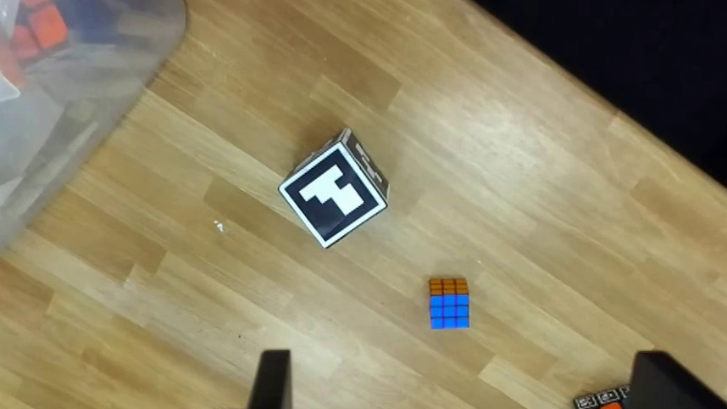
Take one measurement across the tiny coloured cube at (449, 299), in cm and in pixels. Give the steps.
True size: about 4.0 cm
Opposite edges: (449, 277), (449, 328)
Size in the image = 328 - 277 = 51 px
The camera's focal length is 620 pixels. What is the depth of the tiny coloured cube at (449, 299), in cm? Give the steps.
Distance = focal length * true size / size in the image = 620 * 4.0 / 51 = 48.6 cm
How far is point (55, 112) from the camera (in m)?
0.33
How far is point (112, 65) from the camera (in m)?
0.36
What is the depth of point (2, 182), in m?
0.34
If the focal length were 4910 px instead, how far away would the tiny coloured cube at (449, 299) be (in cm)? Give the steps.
Distance = focal length * true size / size in the image = 4910 * 4.0 / 51 = 385.1 cm
